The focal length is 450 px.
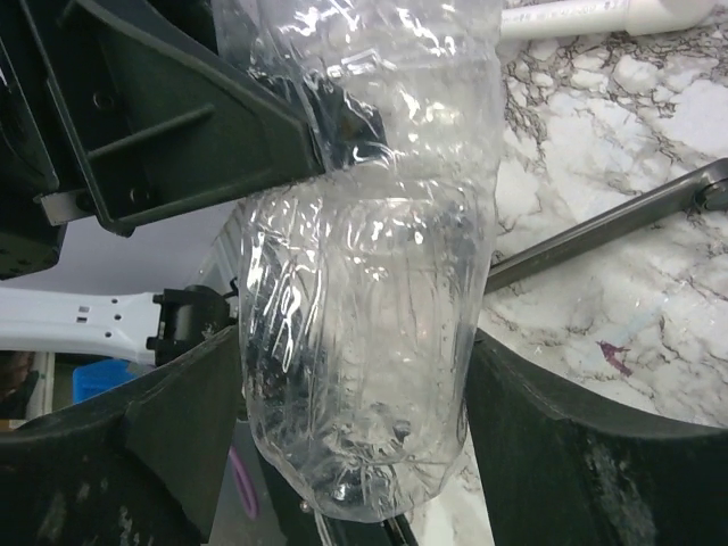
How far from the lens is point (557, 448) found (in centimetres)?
6.7

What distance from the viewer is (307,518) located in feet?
1.433

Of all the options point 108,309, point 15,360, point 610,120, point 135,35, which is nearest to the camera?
point 135,35

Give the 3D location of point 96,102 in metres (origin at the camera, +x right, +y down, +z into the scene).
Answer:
(-0.081, -0.052, 0.132)

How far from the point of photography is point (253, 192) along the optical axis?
0.119m

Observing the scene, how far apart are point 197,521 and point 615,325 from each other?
0.278 metres

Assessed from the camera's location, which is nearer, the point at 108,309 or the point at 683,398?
the point at 683,398

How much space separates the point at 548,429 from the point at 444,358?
0.178 ft

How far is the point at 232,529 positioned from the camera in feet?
1.692

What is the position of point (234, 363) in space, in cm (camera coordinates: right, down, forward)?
(-4.0, 2.6, 13.4)

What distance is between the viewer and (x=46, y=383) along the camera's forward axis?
86.45 inches

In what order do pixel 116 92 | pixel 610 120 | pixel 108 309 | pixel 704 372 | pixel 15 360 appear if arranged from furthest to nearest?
1. pixel 15 360
2. pixel 108 309
3. pixel 610 120
4. pixel 704 372
5. pixel 116 92

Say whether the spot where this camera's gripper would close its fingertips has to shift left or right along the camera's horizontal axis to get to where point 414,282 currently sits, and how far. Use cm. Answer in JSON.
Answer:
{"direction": "right", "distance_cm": 1.9}

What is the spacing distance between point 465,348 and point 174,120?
0.338ft

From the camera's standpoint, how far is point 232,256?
2.309ft

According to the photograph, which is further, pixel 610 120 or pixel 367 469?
pixel 610 120

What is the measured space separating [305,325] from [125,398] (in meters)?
0.048

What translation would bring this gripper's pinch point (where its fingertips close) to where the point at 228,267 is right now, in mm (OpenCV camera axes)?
(-214, -33, 554)

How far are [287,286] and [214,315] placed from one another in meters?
0.373

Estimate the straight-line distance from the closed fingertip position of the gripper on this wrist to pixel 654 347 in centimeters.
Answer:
22.2

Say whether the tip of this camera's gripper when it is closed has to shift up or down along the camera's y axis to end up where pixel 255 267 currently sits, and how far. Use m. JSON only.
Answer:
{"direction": "up", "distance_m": 0.022}

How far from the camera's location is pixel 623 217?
0.928 feet

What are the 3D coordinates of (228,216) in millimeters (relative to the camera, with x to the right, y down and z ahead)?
(-234, -100, 748)

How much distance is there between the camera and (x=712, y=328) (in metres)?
0.255

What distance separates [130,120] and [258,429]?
10.3 centimetres

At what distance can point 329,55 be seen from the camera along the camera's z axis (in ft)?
0.386
